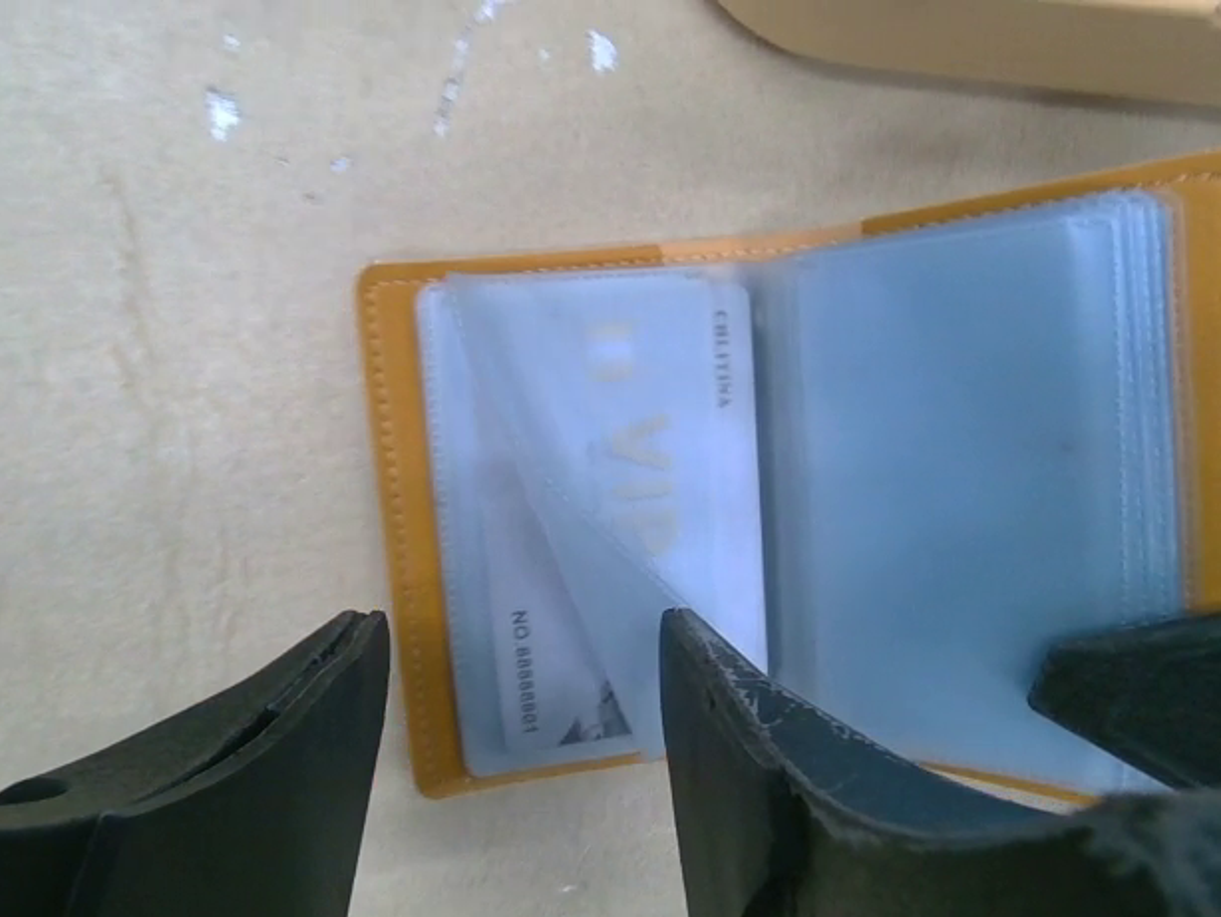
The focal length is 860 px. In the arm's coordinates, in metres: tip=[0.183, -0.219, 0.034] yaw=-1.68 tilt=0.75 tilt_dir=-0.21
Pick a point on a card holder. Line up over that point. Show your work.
Card holder: at (1170, 219)
Spot straight below the gripper: (517, 613)
Offset right in the picture ≈ 0.086 m
Offset up in the picture ≈ 0.065 m
Picture right, in the arm's axes = (cos(yaw), sin(yaw)) = (cos(-1.68), sin(-1.68)) = (-0.109, -0.994)
Picture up, in the arm's axes = (-sin(yaw), cos(yaw)) = (0.994, -0.109)
Move = offset right × picture right + offset up × picture up = 0.086 × (-0.109, -0.994) + 0.065 × (0.994, -0.109) = (0.055, -0.093) m
Goal = tip + move = (0.183, -0.219) + (0.055, -0.093) = (0.238, -0.312) m
Distance to move = √(0.055² + (-0.093)²) = 0.108 m
Lined up before moving (within 0.02 m)? 0.108 ≥ 0.02, so no
